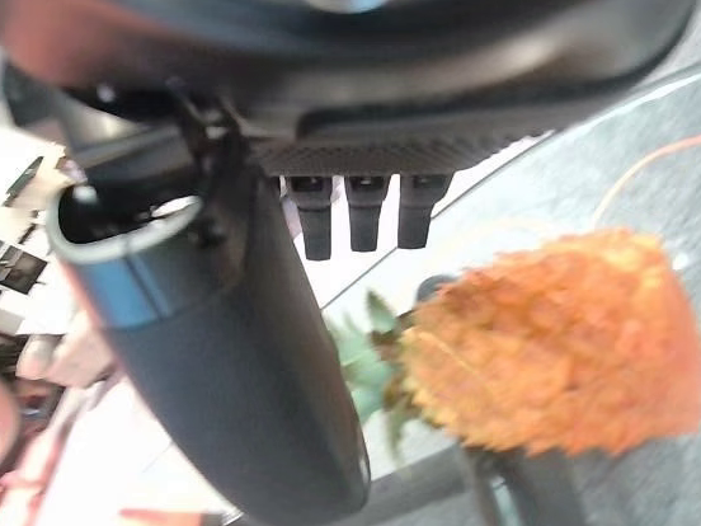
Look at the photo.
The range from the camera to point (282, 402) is 65 mm.
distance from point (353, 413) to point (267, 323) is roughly 41 mm
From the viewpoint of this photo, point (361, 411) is 119 mm away.
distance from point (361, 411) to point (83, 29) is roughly 111 mm
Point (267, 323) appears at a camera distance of 61 mm.
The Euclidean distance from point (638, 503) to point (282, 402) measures 175 mm.
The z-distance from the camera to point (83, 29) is 42 mm.
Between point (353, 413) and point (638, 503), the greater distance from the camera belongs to point (638, 503).
